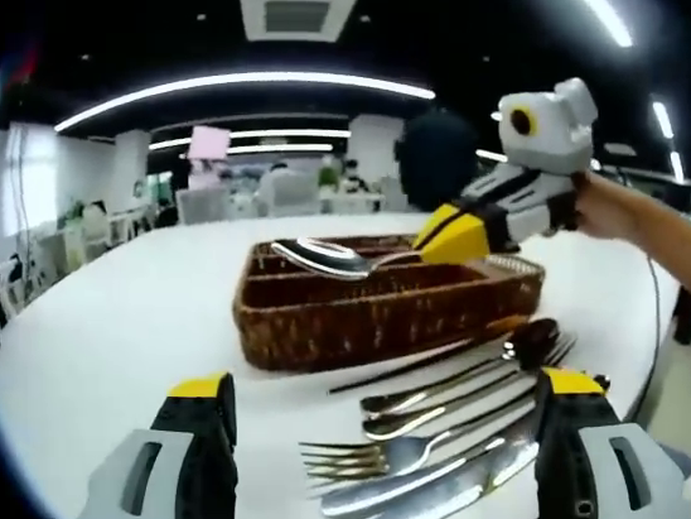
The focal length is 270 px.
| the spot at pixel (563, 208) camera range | 0.149 m |
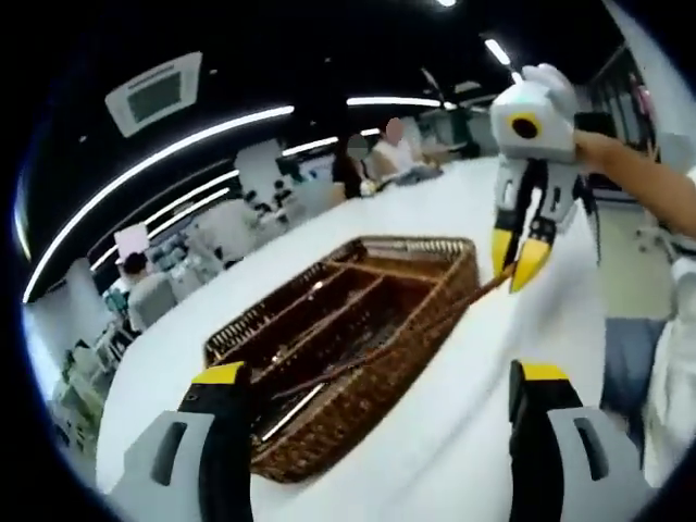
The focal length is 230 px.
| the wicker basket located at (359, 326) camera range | 0.278 m |
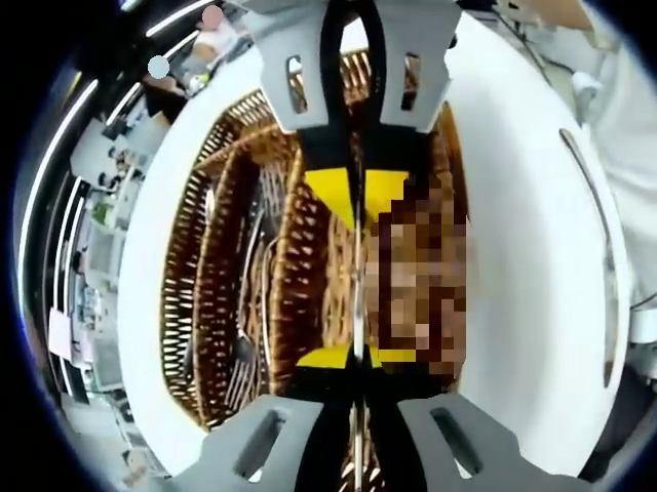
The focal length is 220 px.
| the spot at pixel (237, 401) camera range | 0.144 m |
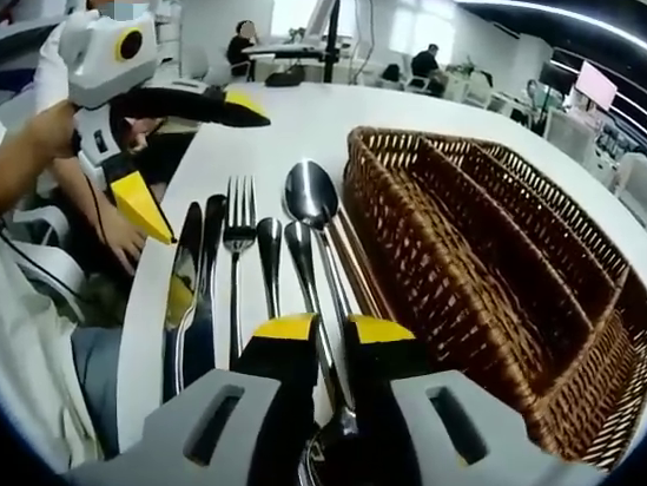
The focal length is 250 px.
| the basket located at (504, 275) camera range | 0.154 m |
